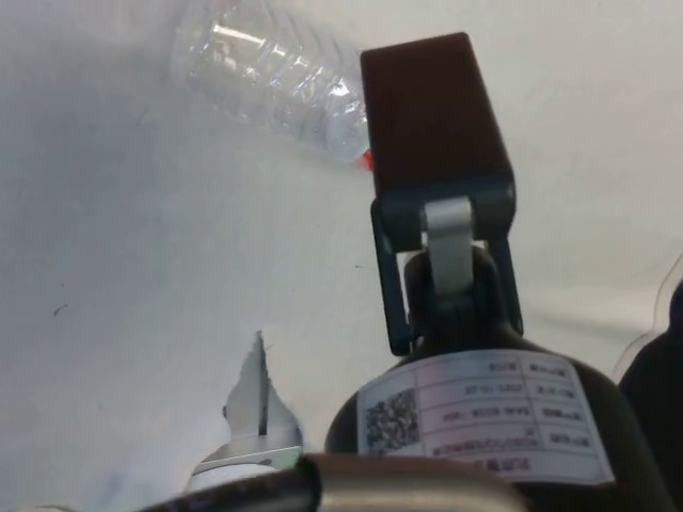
Q: Tell me the distance from the camera to the point at (527,229). I need it in cm. A rough figure will do. Just the number.
A: 55
Q: Using depth, how far is the point at (498,109) from the point at (276,354) (cm)? A rough figure will do. Just the number.
A: 28
Q: How far is the point at (527,229) located from the point at (90,148) (cm)? A rough figure will do. Just the number.
A: 35
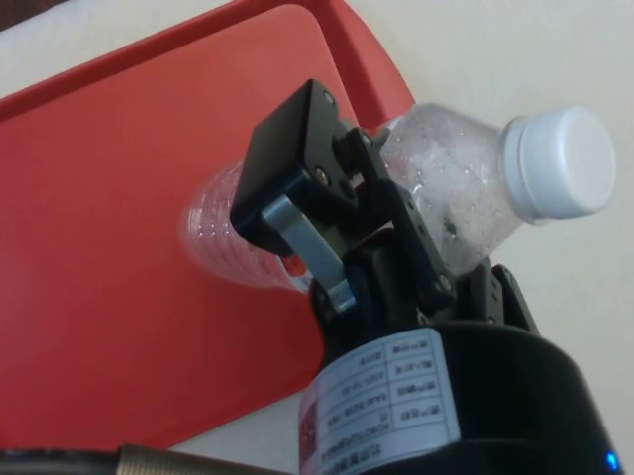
Q: Tell me the distance from the camera to the point at (66,214). I need it in cm. A rough figure will do. Just the number.
A: 41
Q: Using depth, how far is the point at (37,16) from the point at (19,378) (cm)? A rough figure will do. Just the number.
A: 25
Q: How far is the point at (384,26) located from the point at (73,51) (cm)? A rough figure will do. Just the number.
A: 21
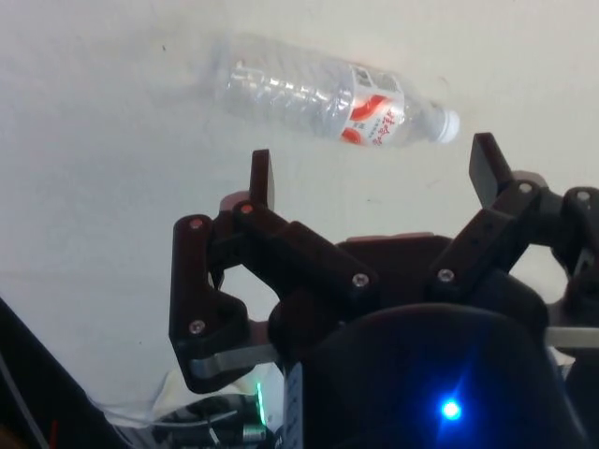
Q: Tell me the distance from the camera to the point at (69,53). I need it in cm. A rough figure will do. Just the number.
A: 48
Q: Using depth, how far is the point at (69,53) from the point at (518,154) (cm)? A rough figure will do. Just the number.
A: 46
Q: How far is the point at (453,220) located from the point at (102,400) (cm)? A rough figure will do. Just the number.
A: 60
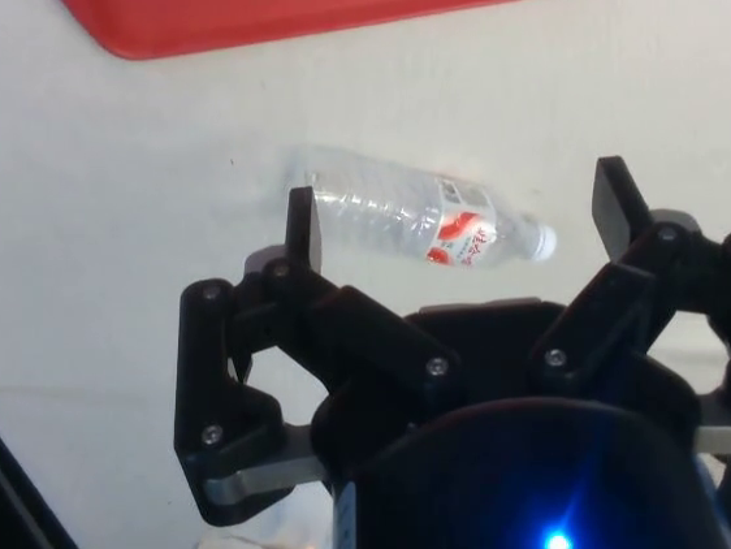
Q: Tell me the distance from the camera to the point at (211,171). I need it in cm. A rough figure will do. Just the number.
A: 61
Q: Using depth, how far is the point at (230,14) from the point at (572,34) (cm)? A rough figure will do. Just the number.
A: 25
Q: How far is the point at (272,70) located from the point at (627,128) (cm)? A rough figure will do. Just the number.
A: 29
